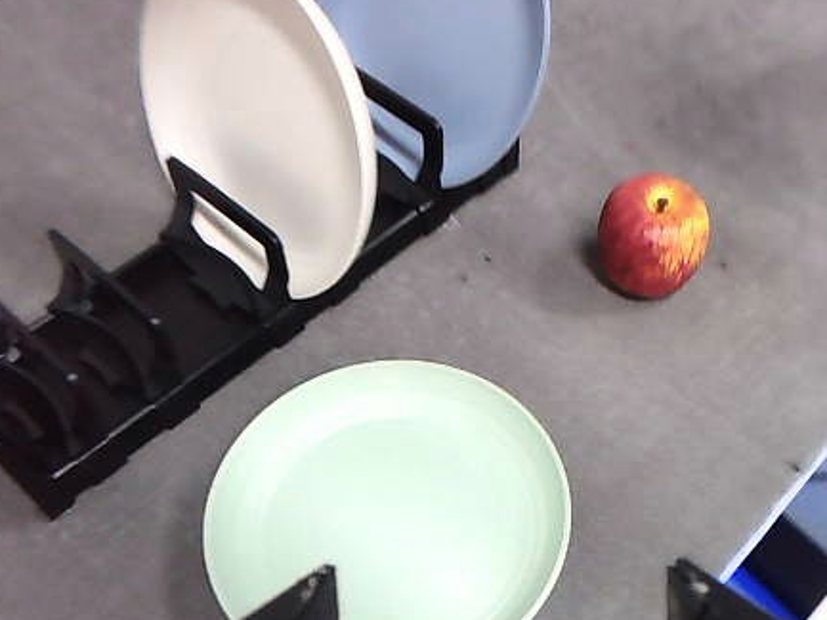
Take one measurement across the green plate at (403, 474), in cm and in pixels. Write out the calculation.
True size ≈ 19.9 cm
Edges: (247, 429), (536, 611)
Size in the image = √((536 − 247)² + (611 − 429)²) = 342 px
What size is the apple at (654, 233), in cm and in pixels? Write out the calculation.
True size ≈ 8.0 cm
Edges: (654, 172), (654, 296)
Size in the image = 296 − 172 = 124 px
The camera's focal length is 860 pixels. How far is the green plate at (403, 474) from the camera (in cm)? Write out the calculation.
Depth = focal length × true size ÷ size in the image = 860 × 19.9 ÷ 342 = 50.0 cm
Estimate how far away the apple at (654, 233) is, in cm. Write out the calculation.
Depth = focal length × true size ÷ size in the image = 860 × 8.0 ÷ 124 = 55.5 cm
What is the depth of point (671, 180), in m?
0.564
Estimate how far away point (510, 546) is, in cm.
48.5
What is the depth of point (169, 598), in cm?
47.7
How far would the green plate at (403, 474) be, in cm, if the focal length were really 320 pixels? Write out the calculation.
Depth = focal length × true size ÷ size in the image = 320 × 19.9 ÷ 342 = 18.6 cm
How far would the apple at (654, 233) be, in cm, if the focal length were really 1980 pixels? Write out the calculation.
Depth = focal length × true size ÷ size in the image = 1980 × 8.0 ÷ 124 = 127.7 cm
